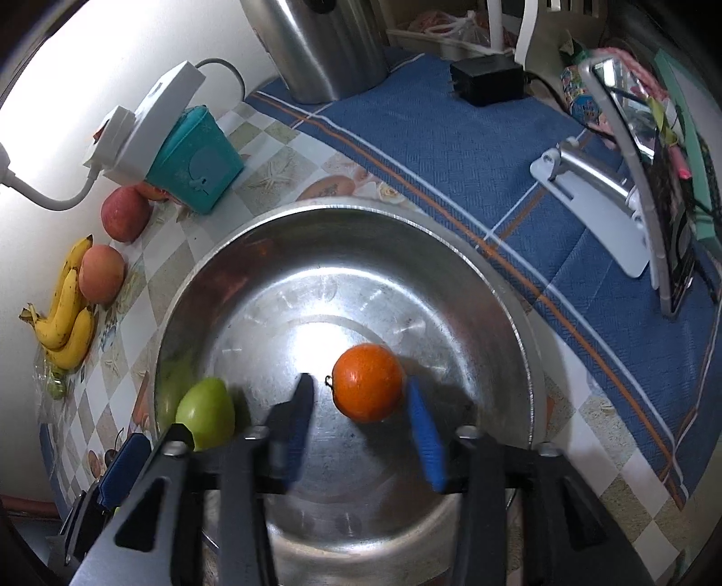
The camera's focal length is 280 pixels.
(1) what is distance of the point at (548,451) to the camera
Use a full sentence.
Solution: Seen from the camera, the point at (548,451) lies at a depth of 62 millimetres.
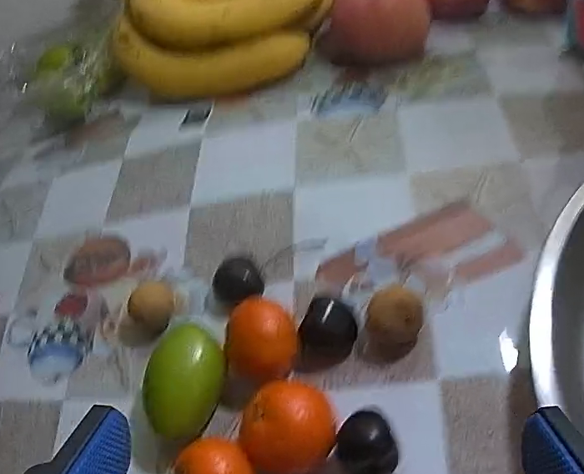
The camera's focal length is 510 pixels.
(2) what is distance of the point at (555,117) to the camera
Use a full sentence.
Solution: Seen from the camera, the point at (555,117) lies at a depth of 288 millimetres.
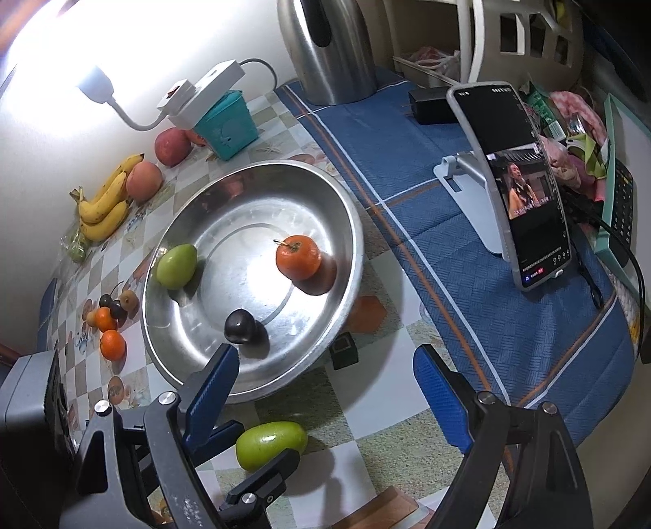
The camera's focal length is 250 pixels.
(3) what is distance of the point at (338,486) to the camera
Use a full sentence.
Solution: Seen from the camera, the point at (338,486) lies at a depth of 137 millimetres.
